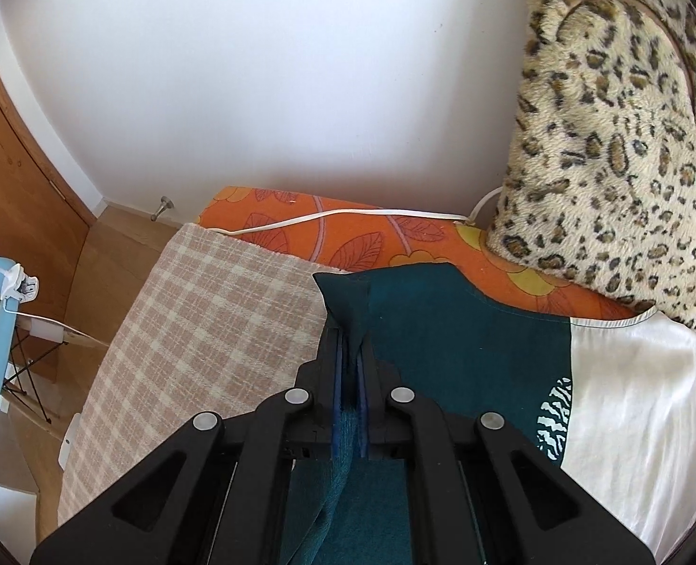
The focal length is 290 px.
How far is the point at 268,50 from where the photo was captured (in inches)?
9.25

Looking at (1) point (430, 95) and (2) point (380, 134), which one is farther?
(2) point (380, 134)

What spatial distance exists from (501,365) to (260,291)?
0.215 metres

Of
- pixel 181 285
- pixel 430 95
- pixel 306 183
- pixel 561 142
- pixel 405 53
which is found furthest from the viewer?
pixel 306 183

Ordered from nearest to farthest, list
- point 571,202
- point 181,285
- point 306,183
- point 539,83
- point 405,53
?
1. point 539,83
2. point 571,202
3. point 405,53
4. point 181,285
5. point 306,183

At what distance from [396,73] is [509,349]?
0.845 feet

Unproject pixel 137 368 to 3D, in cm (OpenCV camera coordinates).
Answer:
(-21.8, 9.3, 23.6)

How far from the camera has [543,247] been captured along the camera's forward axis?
20.7 cm

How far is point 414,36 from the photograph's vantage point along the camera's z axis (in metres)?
0.179

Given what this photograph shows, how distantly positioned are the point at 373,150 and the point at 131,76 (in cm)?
46.5

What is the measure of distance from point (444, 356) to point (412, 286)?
0.210 feet

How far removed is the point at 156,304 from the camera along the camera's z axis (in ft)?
0.900

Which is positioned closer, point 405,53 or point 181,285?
point 405,53

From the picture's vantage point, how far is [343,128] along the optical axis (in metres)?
0.299

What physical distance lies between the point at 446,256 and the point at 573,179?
13.5 cm

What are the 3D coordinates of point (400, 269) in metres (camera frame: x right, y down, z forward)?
(0.044, -0.011, 0.243)

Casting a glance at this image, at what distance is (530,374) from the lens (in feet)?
0.580

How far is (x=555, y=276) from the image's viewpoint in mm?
225

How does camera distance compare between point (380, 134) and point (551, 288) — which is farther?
point (380, 134)

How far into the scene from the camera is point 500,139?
0.745ft

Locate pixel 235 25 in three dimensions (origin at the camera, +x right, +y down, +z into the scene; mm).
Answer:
(-126, -285, 211)

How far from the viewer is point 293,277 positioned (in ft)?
0.875

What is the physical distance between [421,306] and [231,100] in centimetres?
35.0
